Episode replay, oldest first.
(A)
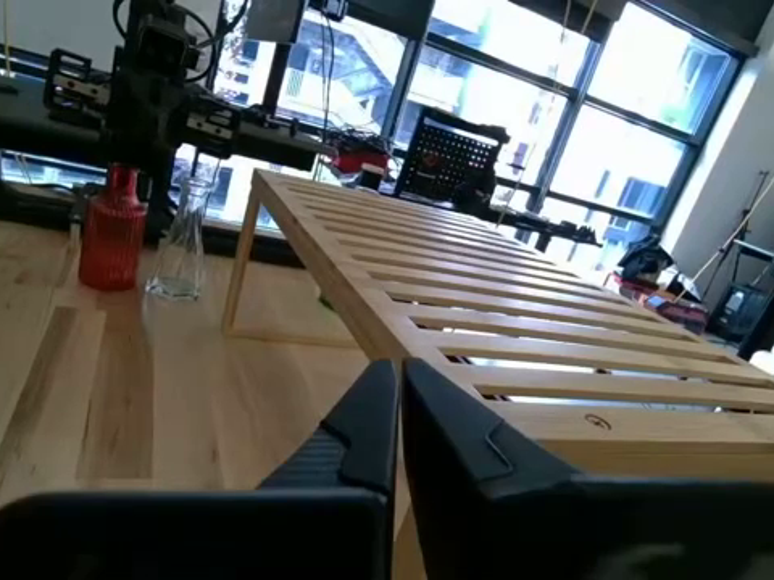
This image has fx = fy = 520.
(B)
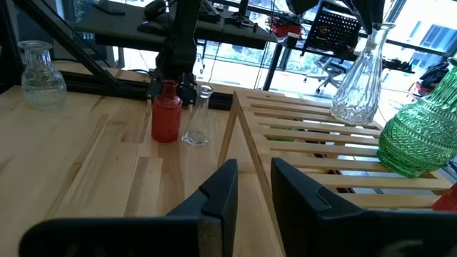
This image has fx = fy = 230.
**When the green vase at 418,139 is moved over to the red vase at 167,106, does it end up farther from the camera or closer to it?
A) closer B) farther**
B

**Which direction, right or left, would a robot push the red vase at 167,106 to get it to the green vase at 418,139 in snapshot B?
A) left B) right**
B

